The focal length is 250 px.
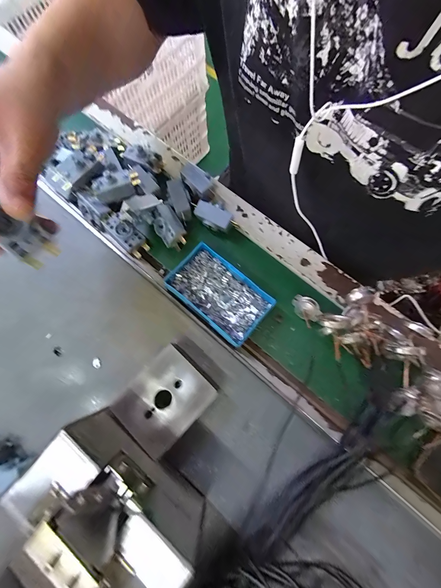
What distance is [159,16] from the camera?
0.258 meters

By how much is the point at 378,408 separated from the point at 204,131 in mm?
1189

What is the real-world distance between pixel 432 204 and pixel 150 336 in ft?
0.931

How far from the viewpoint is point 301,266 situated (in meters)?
0.315

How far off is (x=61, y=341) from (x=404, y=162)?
0.355m

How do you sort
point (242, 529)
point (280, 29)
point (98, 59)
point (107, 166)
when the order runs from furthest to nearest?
point (107, 166) → point (98, 59) → point (242, 529) → point (280, 29)

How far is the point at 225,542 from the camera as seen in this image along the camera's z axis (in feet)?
0.701

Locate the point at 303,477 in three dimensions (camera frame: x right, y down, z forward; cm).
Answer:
(7.5, 16.6, 22.4)

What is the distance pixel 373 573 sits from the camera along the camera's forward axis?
8.36 inches

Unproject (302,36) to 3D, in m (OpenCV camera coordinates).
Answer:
(0.055, -0.175, 0.167)

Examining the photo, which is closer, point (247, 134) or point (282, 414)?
point (282, 414)

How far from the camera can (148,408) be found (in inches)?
9.03

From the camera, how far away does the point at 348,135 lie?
0.199 metres

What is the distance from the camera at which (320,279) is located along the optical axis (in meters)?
0.310

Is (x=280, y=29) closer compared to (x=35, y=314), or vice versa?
(x=280, y=29)

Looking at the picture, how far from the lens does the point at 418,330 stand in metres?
0.236

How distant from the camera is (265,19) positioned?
17.8cm

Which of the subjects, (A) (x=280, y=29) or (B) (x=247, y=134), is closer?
(A) (x=280, y=29)

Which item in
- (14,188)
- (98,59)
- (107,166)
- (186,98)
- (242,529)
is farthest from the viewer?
(186,98)

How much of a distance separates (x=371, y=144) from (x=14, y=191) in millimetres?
251

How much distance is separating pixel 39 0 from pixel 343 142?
1042 millimetres

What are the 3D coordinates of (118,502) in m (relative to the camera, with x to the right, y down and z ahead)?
(-0.069, 0.141, 0.167)

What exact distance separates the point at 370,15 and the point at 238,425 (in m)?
0.318
